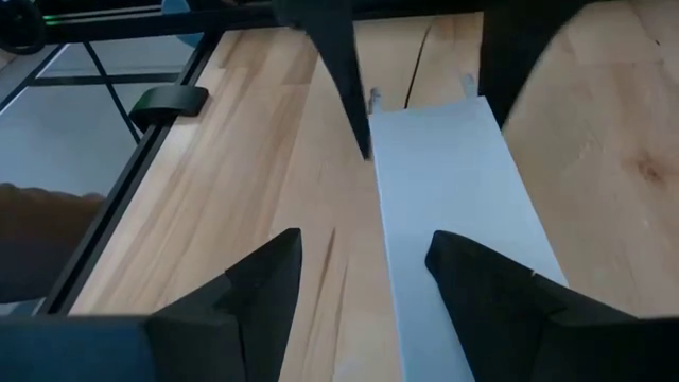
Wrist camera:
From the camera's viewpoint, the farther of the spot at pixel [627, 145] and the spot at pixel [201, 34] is the spot at pixel [201, 34].
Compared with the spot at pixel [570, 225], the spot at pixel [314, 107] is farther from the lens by 0.072m.
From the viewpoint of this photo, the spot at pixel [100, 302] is 0.175m away.
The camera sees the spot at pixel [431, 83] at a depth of 0.226m.
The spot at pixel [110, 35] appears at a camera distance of 0.325m.
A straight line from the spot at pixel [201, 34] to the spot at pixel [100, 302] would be 0.241m long.
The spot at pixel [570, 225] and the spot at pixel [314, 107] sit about 0.159m from each other.
